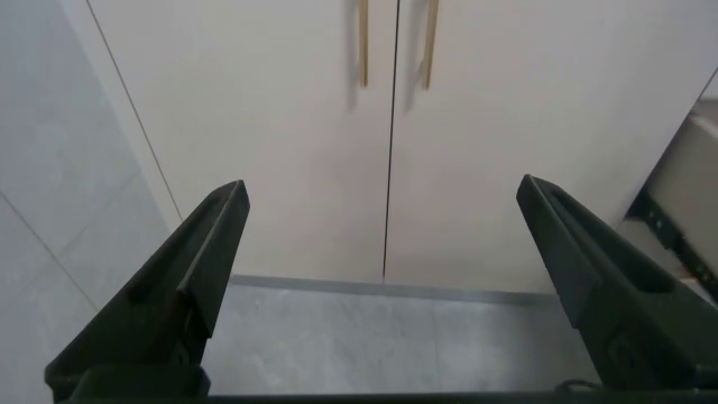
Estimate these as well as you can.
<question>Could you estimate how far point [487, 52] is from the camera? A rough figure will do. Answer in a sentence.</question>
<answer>The depth is 474 millimetres.</answer>
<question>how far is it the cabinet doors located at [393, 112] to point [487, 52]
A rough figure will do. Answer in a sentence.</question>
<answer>I'd say 152 millimetres.</answer>
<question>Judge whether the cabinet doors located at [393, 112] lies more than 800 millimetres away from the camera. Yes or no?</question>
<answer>no</answer>
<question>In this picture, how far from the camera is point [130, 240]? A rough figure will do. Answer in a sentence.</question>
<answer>It's about 657 millimetres away.</answer>
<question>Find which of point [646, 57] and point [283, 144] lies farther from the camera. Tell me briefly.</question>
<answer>Looks like point [283, 144].</answer>
